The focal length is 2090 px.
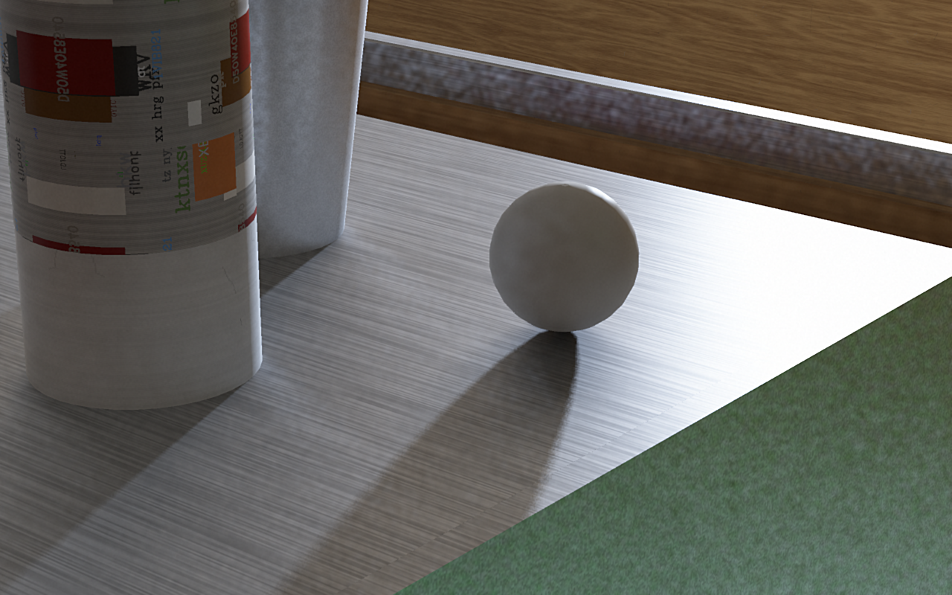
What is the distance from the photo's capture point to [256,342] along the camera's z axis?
1.742 ft

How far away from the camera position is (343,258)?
2.015 feet

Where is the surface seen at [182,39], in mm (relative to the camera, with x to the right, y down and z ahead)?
(-68, -60, 483)

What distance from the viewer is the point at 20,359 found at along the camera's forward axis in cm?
54.1

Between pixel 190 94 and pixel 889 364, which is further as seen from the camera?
pixel 889 364

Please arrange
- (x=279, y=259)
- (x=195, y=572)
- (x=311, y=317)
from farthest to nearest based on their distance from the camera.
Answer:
(x=279, y=259) > (x=311, y=317) > (x=195, y=572)

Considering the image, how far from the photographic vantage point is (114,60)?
0.480 meters

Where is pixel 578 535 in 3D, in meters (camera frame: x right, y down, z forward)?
(0.023, 0.054, 0.472)

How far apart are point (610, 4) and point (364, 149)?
137.56 inches

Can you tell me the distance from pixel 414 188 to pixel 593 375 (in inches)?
6.51

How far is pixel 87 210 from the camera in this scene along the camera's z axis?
0.493m

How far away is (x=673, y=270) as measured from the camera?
0.604 meters

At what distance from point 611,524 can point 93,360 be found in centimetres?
13.2

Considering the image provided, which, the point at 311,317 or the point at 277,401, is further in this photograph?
the point at 311,317

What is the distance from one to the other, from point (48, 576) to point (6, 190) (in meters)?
0.271

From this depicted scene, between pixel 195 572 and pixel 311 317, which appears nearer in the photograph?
pixel 195 572

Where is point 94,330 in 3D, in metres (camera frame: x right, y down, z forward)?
(-0.092, 0.008, 0.504)

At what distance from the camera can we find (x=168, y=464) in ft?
1.578

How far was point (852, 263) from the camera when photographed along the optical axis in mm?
610

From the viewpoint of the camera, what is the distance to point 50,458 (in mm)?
484

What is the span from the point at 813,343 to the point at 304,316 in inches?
5.39

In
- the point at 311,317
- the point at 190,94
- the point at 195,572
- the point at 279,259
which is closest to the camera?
the point at 195,572

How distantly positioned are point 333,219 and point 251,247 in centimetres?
10.5
